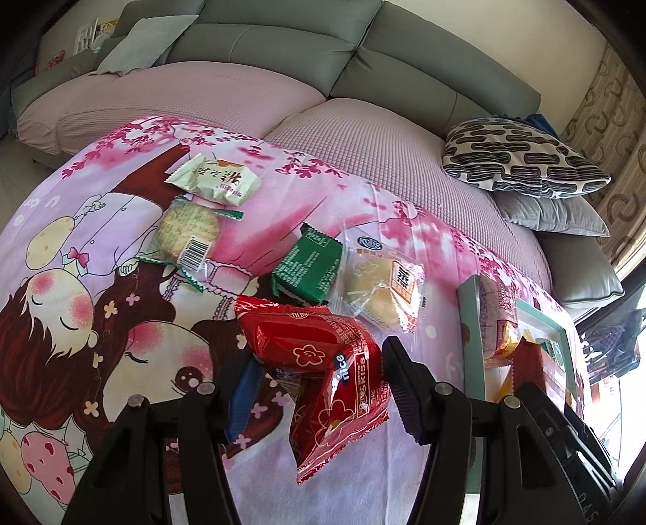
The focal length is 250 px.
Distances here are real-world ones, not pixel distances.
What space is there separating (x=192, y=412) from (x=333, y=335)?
60 millimetres

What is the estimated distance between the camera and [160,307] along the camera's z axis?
5.97 inches

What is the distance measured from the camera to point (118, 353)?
0.12m

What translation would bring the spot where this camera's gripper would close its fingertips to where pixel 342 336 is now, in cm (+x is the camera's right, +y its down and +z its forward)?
(0.9, -1.1, -3.3)

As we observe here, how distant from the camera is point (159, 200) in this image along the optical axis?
186mm

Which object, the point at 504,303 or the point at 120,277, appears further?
the point at 504,303

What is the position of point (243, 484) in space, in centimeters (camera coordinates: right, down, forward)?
(-4.8, 12.7, 10.8)

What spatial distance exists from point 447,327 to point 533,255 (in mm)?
430

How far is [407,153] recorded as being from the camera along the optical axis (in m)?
0.43

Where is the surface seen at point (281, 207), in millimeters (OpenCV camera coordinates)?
(-41, -71, 241)

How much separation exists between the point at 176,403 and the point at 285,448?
93mm

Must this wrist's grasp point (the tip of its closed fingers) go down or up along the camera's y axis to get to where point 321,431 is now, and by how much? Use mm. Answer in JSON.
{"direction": "down", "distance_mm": 22}

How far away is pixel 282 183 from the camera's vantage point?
26.3 cm

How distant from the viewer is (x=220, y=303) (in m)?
0.17

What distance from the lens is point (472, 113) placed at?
0.62 metres

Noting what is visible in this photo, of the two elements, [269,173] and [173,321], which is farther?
[269,173]

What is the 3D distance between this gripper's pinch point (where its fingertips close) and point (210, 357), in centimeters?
7.9

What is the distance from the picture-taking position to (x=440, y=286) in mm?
255

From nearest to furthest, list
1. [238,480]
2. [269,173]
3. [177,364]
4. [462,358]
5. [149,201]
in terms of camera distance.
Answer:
[238,480], [177,364], [149,201], [462,358], [269,173]

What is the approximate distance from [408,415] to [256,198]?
0.23 metres

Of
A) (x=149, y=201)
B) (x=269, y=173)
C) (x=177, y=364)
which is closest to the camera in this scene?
(x=177, y=364)

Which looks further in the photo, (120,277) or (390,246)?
(390,246)

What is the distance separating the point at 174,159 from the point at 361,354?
0.28 m

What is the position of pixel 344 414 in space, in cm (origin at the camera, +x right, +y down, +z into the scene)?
(0.9, 5.3, 8.6)

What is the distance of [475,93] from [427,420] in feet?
3.47

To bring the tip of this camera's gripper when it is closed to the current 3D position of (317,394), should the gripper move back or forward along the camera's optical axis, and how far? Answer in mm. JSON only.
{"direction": "back", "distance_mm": 44}

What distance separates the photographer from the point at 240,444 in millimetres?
123
